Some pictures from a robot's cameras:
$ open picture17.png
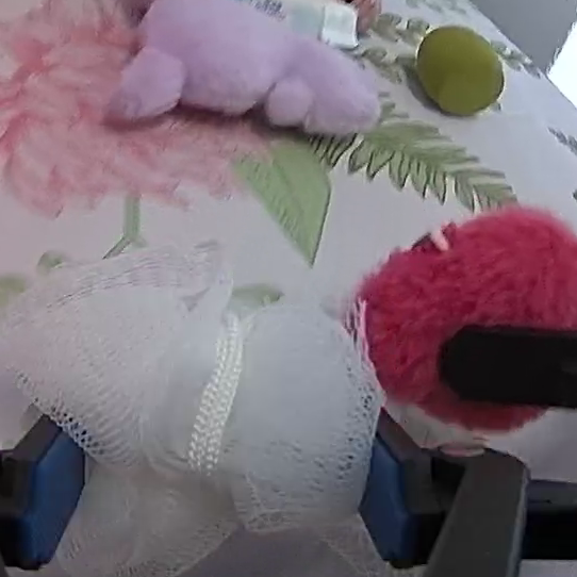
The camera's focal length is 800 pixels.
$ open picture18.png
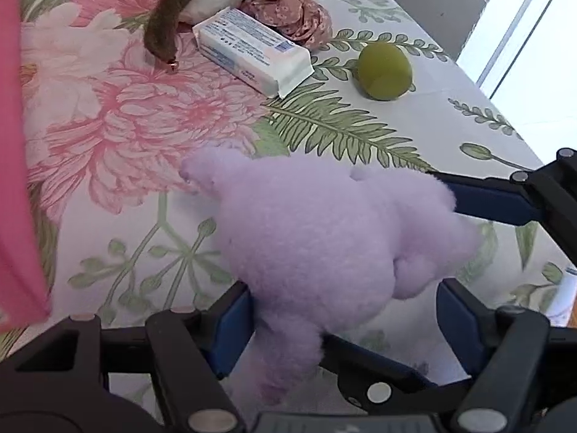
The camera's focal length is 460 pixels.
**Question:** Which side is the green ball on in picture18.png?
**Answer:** Right

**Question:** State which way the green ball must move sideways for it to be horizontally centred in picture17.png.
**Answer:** Left

